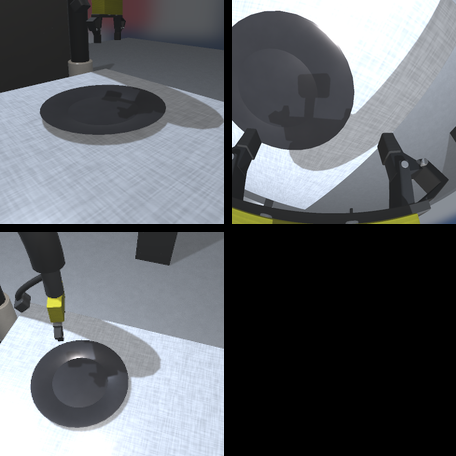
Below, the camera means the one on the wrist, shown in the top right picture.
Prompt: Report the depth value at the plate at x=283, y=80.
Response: 20.0 cm

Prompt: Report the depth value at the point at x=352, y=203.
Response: 237.7 cm

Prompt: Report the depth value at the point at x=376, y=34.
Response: 16.7 cm

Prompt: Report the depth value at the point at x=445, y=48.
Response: 17.1 cm

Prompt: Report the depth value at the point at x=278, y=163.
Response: 34.4 cm

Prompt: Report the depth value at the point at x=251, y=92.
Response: 21.0 cm

